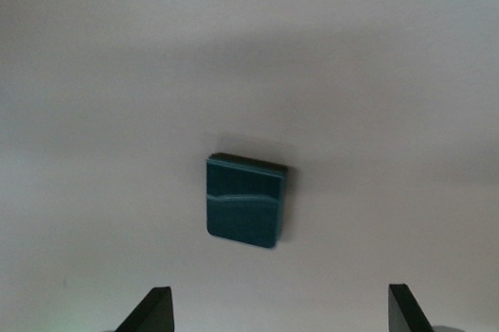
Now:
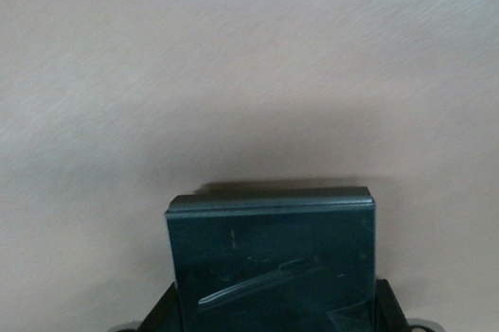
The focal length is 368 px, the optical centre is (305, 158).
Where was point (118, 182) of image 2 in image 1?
[219, 118]
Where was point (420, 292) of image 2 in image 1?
[334, 208]
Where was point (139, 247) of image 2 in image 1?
[219, 148]
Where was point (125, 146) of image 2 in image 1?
[226, 105]
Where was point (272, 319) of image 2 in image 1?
[266, 194]
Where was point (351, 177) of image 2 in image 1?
[317, 148]
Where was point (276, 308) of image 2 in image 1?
[268, 191]
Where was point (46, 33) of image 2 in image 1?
[207, 49]
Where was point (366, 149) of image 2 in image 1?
[327, 139]
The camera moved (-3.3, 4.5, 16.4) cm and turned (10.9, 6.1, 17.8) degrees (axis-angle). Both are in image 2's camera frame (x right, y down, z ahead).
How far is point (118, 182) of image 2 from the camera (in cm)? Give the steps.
In image 1: (219, 118)
Lens distortion: small
Corrected for the turn = (219, 118) rotated by (-10.9, -6.1, -17.8) degrees = (179, 223)
Disparity in x = 179 - 118 = 61 px
Pixels from centre = 179 - 305 = -126 px
Depth = (focal length * move right - pixels from centre * move ahead) / disparity = (368 * (-3.3) - (-126) * 16.4) / 61 = (-1214.4 - (-2066.4)) / 61 = 852 / 61 = 14.0 cm
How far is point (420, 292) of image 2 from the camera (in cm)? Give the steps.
In image 1: (334, 208)
Lens distortion: small
Corrected for the turn = (334, 208) rotated by (-10.9, -6.1, -17.8) degrees = (321, 275)
Disparity in x = 321 - 420 = -99 px
Pixels from centre = 321 - 305 = 16 px
Depth = (focal length * move right - pixels from centre * move ahead) / disparity = (368 * (-3.3) - 16 * 16.4) / (-99) = (-1214.4 - 262.4) / (-99) = -1476.8 / (-99) = 14.9 cm
